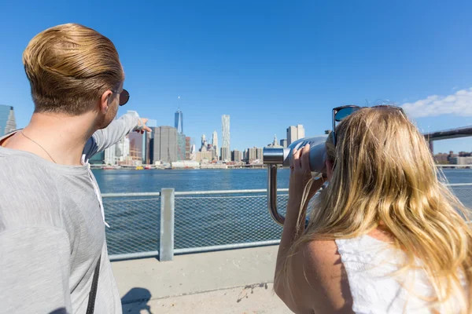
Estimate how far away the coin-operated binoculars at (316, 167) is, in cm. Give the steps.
Opposite edges: (281, 147), (281, 225)
Physical size: about 32.7 cm
Size in the image = 225 - 147 = 78 px
Focal length: about 260 px
Depth = focal length * physical size / size in the image = 260 * 32.7 / 78 = 109.0 cm
